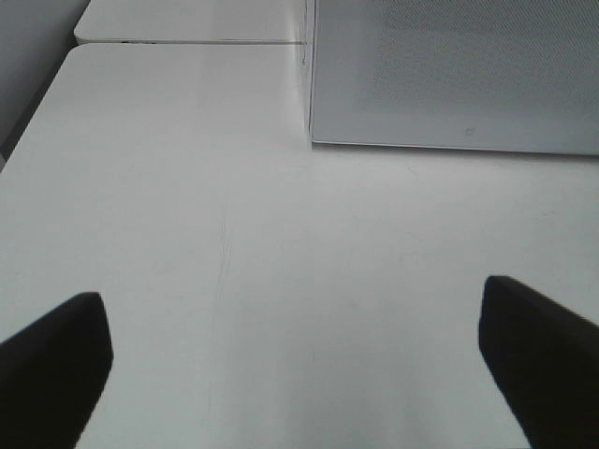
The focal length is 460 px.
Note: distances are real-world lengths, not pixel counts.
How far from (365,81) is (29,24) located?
48.7cm

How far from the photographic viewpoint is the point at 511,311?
10.6 cm

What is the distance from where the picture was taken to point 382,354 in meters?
0.368

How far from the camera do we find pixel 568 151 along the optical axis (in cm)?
52.5

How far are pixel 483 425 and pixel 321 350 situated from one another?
0.127 m

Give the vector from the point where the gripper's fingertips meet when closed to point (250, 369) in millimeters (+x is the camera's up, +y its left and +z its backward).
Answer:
(-96, 37, -240)

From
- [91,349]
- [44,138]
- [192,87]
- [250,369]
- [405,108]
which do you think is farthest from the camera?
[192,87]

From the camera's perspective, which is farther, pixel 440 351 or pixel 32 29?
pixel 32 29

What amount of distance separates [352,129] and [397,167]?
0.218 ft

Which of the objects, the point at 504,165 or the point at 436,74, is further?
the point at 504,165

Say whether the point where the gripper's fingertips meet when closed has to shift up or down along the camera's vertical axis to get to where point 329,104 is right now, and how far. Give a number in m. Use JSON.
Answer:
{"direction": "up", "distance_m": 0.134}

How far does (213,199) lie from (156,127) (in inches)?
5.66

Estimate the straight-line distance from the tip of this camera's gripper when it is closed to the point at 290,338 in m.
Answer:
0.269

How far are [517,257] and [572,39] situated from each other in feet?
0.674

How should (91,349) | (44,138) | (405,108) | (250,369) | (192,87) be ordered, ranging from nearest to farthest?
(91,349) → (250,369) → (405,108) → (44,138) → (192,87)

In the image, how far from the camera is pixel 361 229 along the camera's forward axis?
17.91 inches

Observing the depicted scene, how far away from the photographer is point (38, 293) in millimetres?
405

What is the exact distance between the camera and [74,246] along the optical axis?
0.440 meters

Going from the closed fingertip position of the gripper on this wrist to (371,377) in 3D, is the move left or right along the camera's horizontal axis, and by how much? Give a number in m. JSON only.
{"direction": "right", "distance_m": 0.056}

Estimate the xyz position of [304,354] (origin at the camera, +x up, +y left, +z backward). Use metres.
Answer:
(-0.119, -0.005, -0.369)

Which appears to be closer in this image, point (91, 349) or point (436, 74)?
point (91, 349)

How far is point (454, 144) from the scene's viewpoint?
522 millimetres

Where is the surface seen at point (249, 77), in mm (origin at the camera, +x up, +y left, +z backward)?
(174, 66, -634)

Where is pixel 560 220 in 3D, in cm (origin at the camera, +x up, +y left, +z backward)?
(-1.6, -25.9, -46.1)

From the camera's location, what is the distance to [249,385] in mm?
351

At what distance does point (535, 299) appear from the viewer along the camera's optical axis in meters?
0.103

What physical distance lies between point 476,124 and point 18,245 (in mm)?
477
